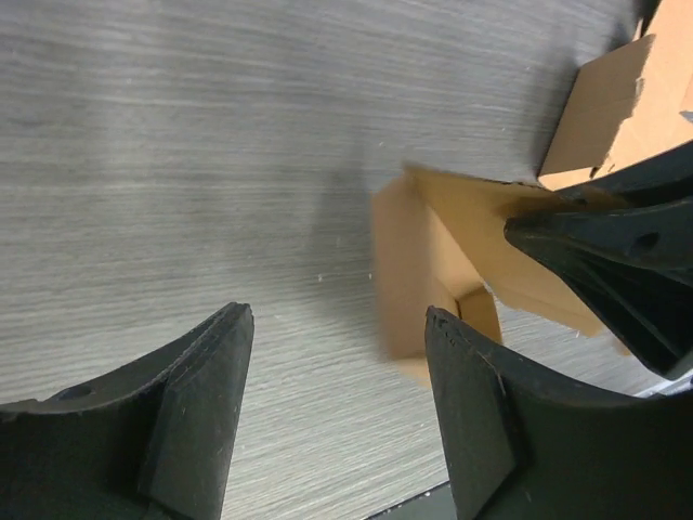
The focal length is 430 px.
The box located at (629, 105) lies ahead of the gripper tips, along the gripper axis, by 0.166 m.
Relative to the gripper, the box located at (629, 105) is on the right.
